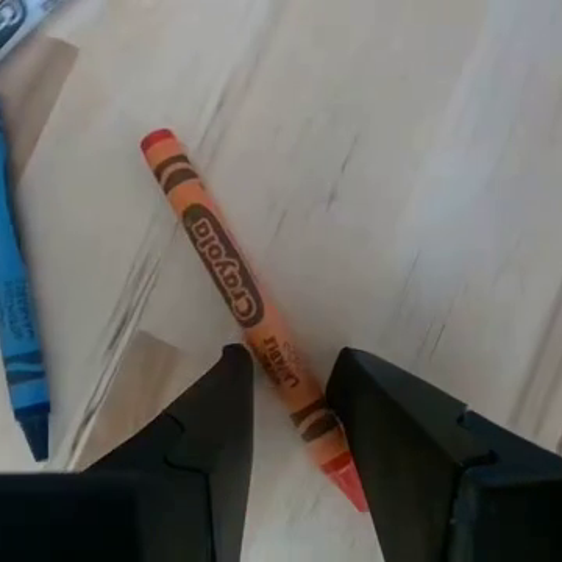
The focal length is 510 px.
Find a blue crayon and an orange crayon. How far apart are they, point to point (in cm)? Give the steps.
Blue crayon: at (16, 317), depth ≈ 9.2 cm
Orange crayon: at (255, 311), depth ≈ 8.8 cm
Offset across the image ≈ 4.4 cm
Depth offset = 9.2 - 8.8 = 0.4 cm
Straight-line distance = √(offset across the image² + depth offset²) = √(4.4² + 0.4²) = 4.4 cm
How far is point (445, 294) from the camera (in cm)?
8.5
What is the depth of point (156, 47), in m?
0.093
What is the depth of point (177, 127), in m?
0.092
